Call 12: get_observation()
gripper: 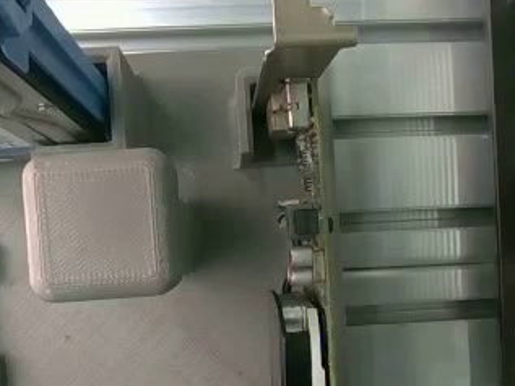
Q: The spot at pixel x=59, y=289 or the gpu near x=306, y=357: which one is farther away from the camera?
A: the gpu near x=306, y=357
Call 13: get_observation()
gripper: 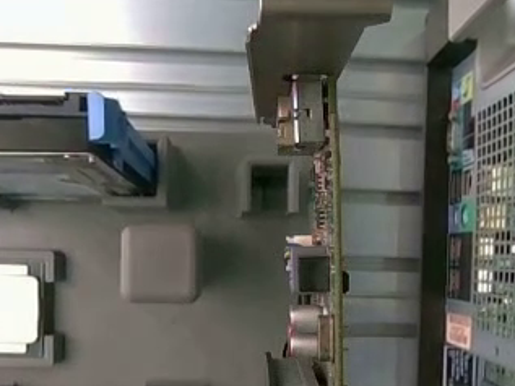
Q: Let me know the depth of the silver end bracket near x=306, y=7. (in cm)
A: 12.7 cm
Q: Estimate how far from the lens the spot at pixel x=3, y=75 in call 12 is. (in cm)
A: 15.1 cm
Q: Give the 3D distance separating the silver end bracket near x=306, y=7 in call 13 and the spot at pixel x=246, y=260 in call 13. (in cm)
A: 25.8 cm
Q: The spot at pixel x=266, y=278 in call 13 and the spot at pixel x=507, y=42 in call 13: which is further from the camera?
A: the spot at pixel x=266, y=278 in call 13
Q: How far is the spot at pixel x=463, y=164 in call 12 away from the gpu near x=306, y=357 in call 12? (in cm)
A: 13.0 cm
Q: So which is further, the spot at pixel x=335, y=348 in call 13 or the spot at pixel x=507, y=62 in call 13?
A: the spot at pixel x=507, y=62 in call 13
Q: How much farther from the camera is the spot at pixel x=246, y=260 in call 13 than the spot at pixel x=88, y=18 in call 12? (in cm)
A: 9.6 cm
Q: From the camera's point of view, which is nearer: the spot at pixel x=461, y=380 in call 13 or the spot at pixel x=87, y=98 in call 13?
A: the spot at pixel x=87, y=98 in call 13
